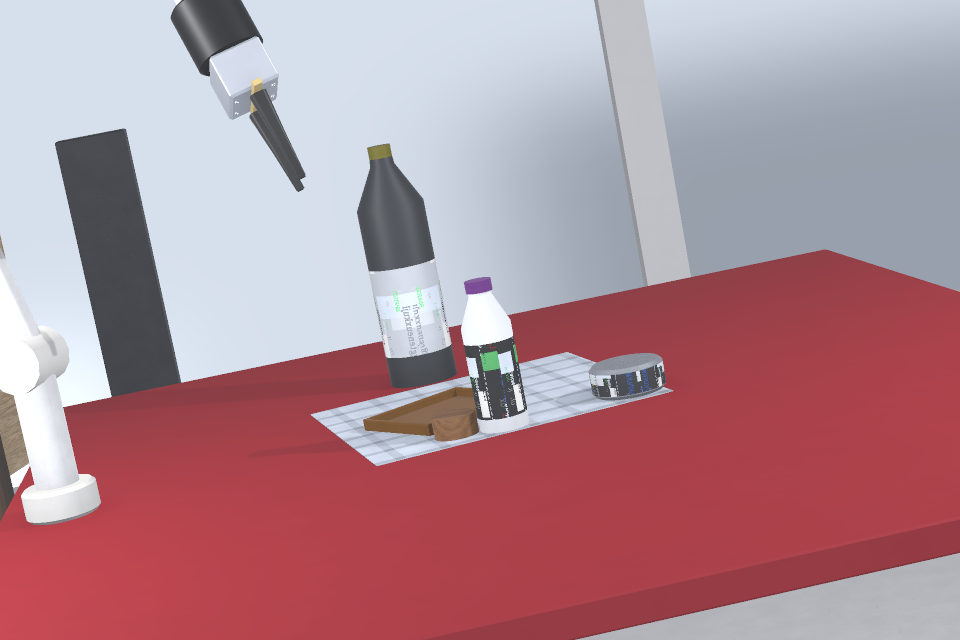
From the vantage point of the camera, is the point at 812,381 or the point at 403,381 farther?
the point at 403,381

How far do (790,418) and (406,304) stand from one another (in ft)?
2.184

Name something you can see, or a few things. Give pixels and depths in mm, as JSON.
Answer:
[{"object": "cylinder", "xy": [455, 424], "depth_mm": 2023}]

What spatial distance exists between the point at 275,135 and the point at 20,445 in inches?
211.31

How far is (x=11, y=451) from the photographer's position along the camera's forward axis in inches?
270.77

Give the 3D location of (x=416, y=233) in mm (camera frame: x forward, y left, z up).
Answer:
(2354, 81, 111)

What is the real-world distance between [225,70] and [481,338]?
1.322 ft

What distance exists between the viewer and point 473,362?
2.017 metres

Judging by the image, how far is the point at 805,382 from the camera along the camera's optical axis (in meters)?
1.986

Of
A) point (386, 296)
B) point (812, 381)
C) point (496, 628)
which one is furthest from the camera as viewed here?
point (386, 296)

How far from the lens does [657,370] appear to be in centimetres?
207.4

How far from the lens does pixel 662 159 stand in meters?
5.510

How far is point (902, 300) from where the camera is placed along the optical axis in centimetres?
233.4

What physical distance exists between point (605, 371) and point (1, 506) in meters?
2.512

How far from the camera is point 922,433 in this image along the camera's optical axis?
5.560 feet

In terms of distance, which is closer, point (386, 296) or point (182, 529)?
point (182, 529)

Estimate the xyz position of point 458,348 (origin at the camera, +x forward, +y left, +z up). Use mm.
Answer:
(2597, 30, -40)

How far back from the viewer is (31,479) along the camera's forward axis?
225.4 cm
